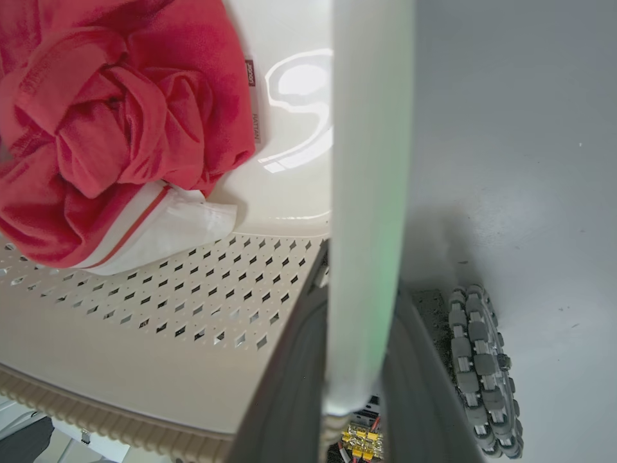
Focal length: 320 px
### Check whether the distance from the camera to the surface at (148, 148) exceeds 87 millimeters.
yes

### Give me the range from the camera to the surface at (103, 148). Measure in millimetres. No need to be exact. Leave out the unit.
172

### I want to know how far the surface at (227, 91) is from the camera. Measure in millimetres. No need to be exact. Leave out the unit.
205

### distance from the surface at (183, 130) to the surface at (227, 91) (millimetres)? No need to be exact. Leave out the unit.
39

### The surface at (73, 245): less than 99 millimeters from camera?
no

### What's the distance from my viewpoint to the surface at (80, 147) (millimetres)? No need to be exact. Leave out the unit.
166

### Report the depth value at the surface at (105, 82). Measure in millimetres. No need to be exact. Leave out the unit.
173

